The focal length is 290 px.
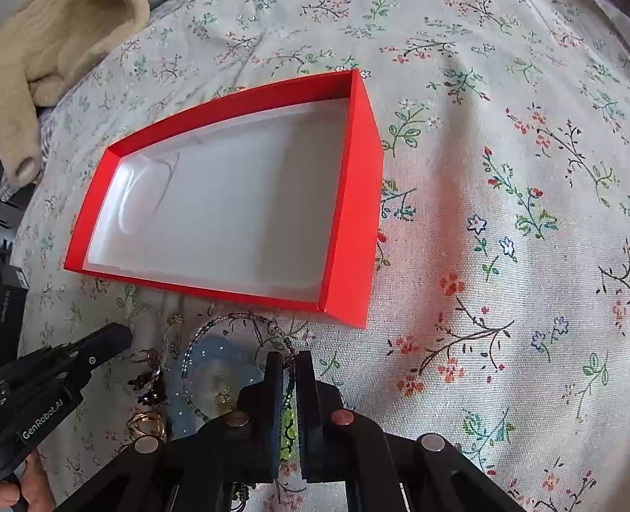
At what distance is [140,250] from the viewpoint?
0.469 ft

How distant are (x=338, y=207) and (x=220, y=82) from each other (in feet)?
0.758

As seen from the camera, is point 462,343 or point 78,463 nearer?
point 462,343

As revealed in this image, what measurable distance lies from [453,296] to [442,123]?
3.92 inches

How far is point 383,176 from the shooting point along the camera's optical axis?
15.1 cm

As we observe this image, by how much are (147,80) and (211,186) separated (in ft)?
1.189

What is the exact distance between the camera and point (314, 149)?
0.114m

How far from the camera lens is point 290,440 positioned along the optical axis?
4.52 inches

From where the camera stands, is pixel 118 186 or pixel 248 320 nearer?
pixel 248 320

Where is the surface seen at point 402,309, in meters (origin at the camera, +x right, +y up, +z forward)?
(0.039, -0.023, 0.125)

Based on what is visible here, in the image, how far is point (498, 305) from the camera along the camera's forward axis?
11.0cm

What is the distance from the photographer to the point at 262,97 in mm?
119

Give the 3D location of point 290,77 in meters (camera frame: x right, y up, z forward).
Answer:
(-0.016, 0.136, 0.192)

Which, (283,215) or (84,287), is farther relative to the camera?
(84,287)

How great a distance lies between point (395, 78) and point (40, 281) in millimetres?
428

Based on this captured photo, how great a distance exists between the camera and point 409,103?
158mm

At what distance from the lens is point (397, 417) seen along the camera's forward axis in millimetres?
107
